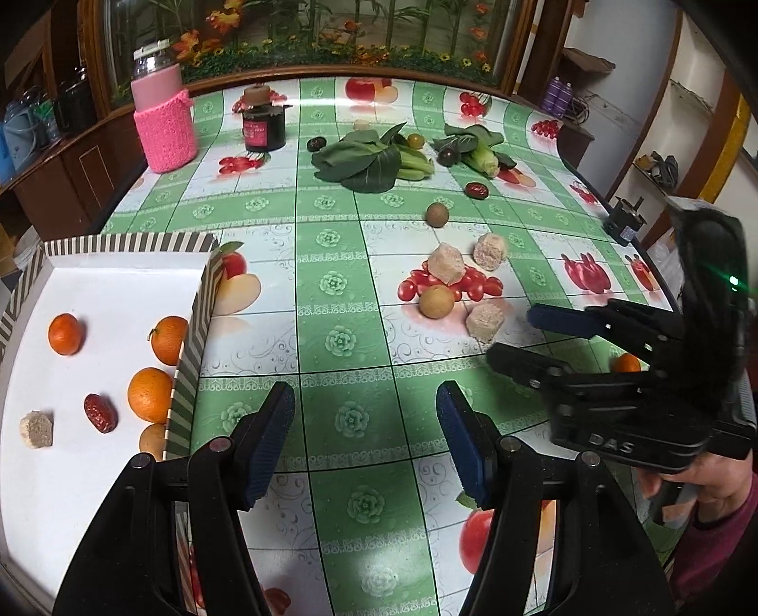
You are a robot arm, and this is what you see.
Prompt: For a robot that picked up the pale round fruit at (438,300), which way would it carry it to reach the big orange at (148,394), left or right in the frame?
(a) left (b) right
Response: a

Prompt: Relative to where the tan round fruit at (154,435) is, is the pale round fruit at (438,300) closer to the lens or farther from it?
(a) closer (b) farther
Response: b

Prompt: Which way does the pale round fruit at (438,300) need to move relative to the camera to reach the big orange at (148,394), farther or closer?
(a) farther (b) closer
Response: b

Prompt: Toward the pale round fruit at (438,300): must the tan round fruit at (154,435) shift left or right in the frame?
(a) left (b) right
Response: b

Prompt: Is the pale round fruit at (438,300) skinnier than 1.5 cm?
(a) Yes (b) No
Response: b

Prompt: To get the big orange at (148,394) to the pale round fruit at (438,300), which way does it have to go in the frame: down or up?
(a) down (b) up
Response: b

